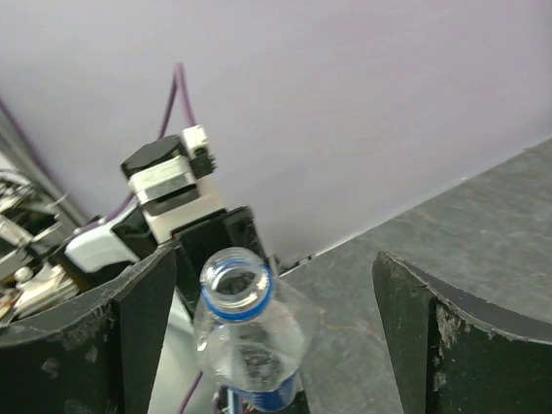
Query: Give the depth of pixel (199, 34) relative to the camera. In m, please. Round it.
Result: Its depth is about 0.65 metres.
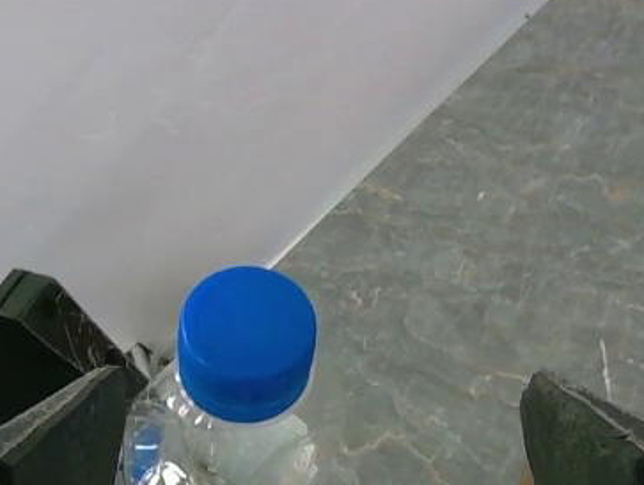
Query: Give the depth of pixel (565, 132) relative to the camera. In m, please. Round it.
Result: Its depth is about 0.63 metres.
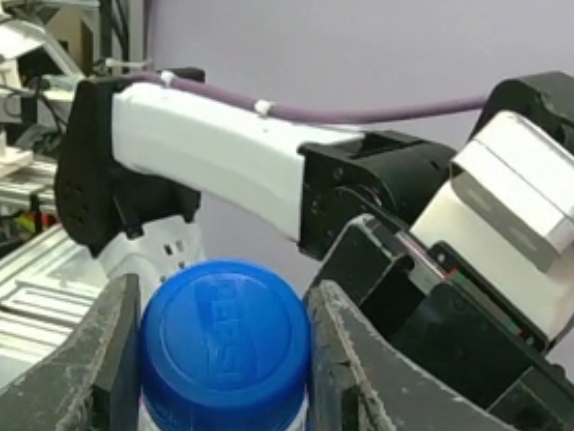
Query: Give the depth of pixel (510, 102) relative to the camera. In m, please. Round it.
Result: Its depth is about 0.33 metres.
